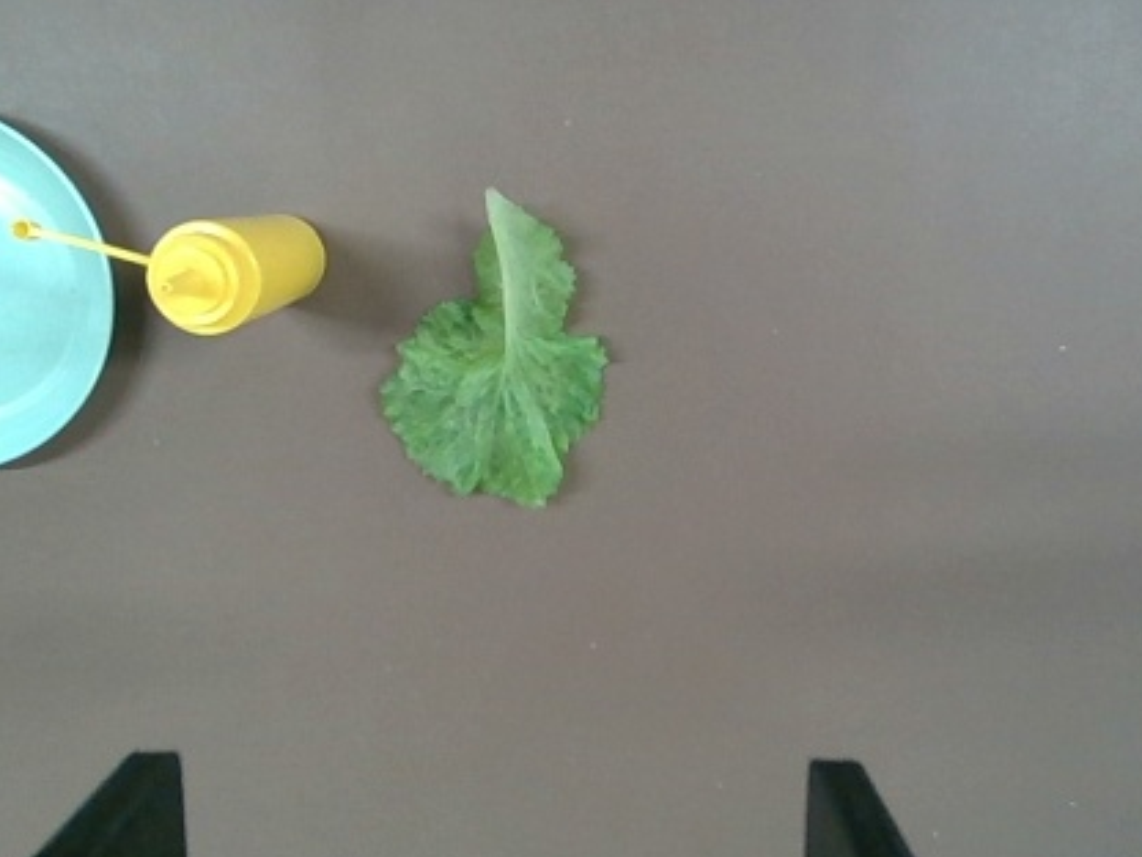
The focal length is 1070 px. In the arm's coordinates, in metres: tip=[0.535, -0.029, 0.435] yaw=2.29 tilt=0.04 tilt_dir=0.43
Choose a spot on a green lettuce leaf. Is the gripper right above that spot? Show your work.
Green lettuce leaf: pixel (503, 374)
Where the gripper would land: (556, 387)
Error right in the picture: about -0.027 m
Error up in the picture: about 0.008 m
Picture right, in the arm's axes = (cos(yaw), sin(yaw)) = (cos(2.29), sin(2.29)) = (-0.659, 0.752)
Picture up, in the arm's axes = (-sin(yaw), cos(yaw)) = (-0.752, -0.659)
Move = error right * picture right + error up * picture up = -0.027 * (-0.659, 0.752) + 0.008 * (-0.752, -0.659) = (0.012, -0.026) m
Target = tip + move = (0.535, -0.029) + (0.012, -0.026) = (0.547, -0.055) m
Length of the move = sqrt(0.012^2 + (-0.026)^2) = 0.029 m
Lined up (within 0.02 m)? 0.029 >= 0.02, so no
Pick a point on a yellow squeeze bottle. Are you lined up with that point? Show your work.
Yellow squeeze bottle: pixel (237, 270)
Where the gripper would land: (556, 387)
Error right in the picture: about -0.128 m
Error up in the picture: about 0.071 m
Picture right, in the arm's axes = (cos(yaw), sin(yaw)) = (cos(2.29), sin(2.29)) = (-0.659, 0.752)
Picture up, in the arm's axes = (-sin(yaw), cos(yaw)) = (-0.752, -0.659)
Move = error right * picture right + error up * picture up = -0.128 * (-0.659, 0.752) + 0.071 * (-0.752, -0.659) = (0.031, -0.143) m
Target = tip + move = (0.535, -0.029) + (0.031, -0.143) = (0.566, -0.172) m
Length of the move = sqrt(0.031^2 + (-0.143)^2) = 0.146 m
Lined up (within 0.02 m)? 0.146 >= 0.02, so no
